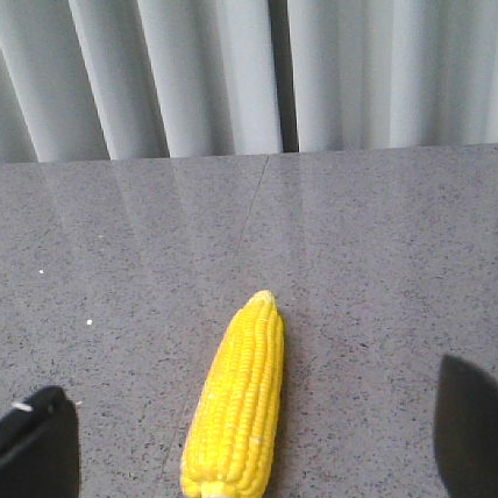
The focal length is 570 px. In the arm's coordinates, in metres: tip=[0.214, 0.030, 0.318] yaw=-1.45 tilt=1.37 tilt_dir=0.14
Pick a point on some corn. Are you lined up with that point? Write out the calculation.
Corn: at (227, 453)
Where the gripper would land if lowered straight down: below the image
Offset right in the image ~ -0.039 m
Offset up in the image ~ 0.127 m
Image right, in the arm's axes = (cos(yaw), sin(yaw)) = (cos(-1.45), sin(-1.45)) = (0.121, -0.993)
Image up, in the arm's axes = (-sin(yaw), cos(yaw)) = (0.993, 0.121)
Move = offset right * image right + offset up * image up = -0.039 * (0.121, -0.993) + 0.127 * (0.993, 0.121) = (0.121, 0.054) m
New position = tip + move = (0.214, 0.030) + (0.121, 0.054) = (0.335, 0.084) m
Length of the move = sqrt(0.121**2 + 0.054**2) = 0.133 m
Lined up (within 0.02 m)? 0.133 >= 0.02, so no
